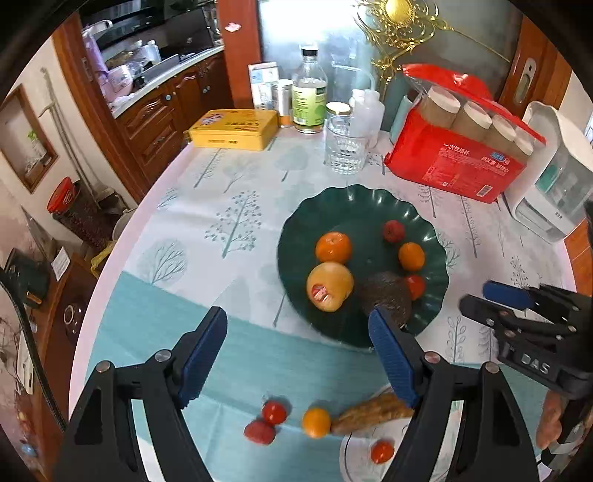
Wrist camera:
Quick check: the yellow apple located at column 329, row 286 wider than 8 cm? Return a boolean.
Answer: false
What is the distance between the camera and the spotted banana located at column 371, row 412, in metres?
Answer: approximately 0.190 m
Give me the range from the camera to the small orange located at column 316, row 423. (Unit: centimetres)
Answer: approximately 18.9 cm
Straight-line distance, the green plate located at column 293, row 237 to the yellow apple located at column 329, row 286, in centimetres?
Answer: approximately 9.6 cm
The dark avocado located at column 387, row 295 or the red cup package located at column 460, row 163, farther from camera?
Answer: the red cup package
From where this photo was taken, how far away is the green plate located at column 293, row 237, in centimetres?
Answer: approximately 30.8 cm
